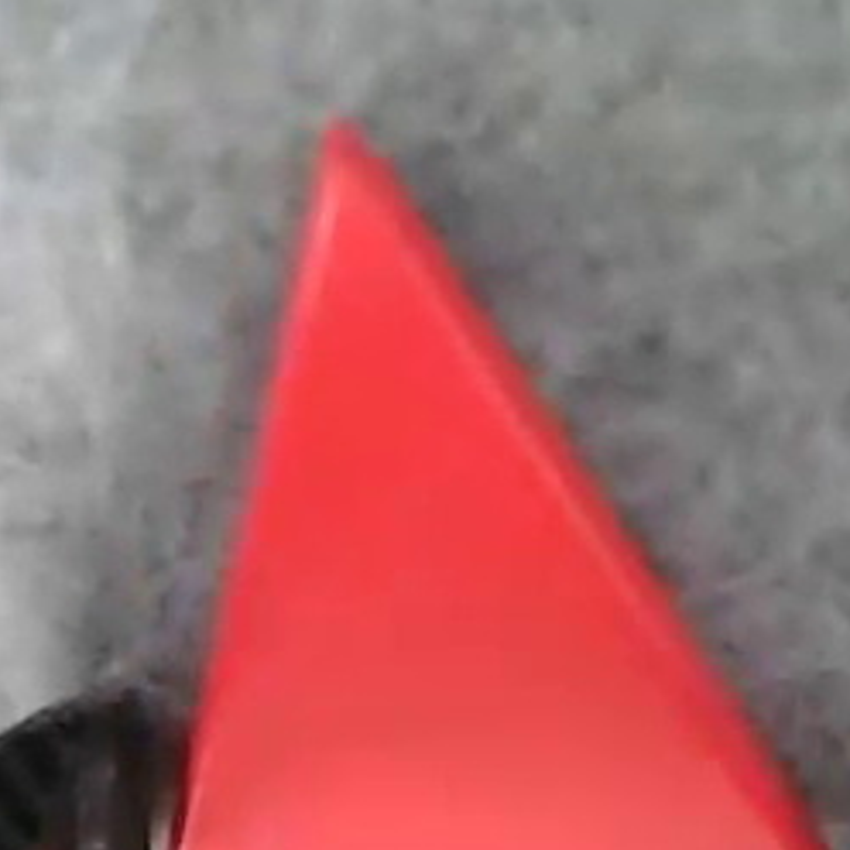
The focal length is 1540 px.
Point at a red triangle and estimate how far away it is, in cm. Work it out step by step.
Location: (491, 820)
Edge pixels: (213, 656), (782, 780)
Size in pixels = √((782 - 213)² + (780 - 656)²) = 582 px
Real size ≈ 4.1 cm
Depth = focal length · real size / size in pixels = 1540 · 4.1 / 582 = 10.8 cm
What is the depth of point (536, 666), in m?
0.10
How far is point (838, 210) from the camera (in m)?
0.09
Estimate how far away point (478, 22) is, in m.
0.09
